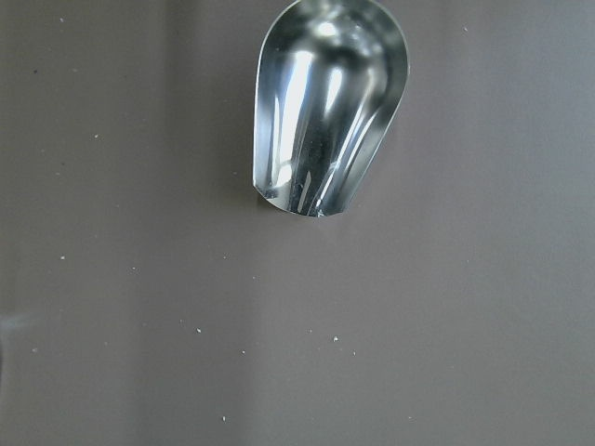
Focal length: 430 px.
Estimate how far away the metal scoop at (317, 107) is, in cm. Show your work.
Physical size: about 9.3 cm
Opposite edges: (255, 104), (395, 111)
Apparent size = sqrt((395 - 255)^2 + (111 - 104)^2) = 140 px
Distance from the camera = focal length * physical size / apparent size = 430 * 9.3 / 140 = 28.6 cm
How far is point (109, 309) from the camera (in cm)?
32.7
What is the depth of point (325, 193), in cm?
29.8
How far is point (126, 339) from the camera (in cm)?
32.7
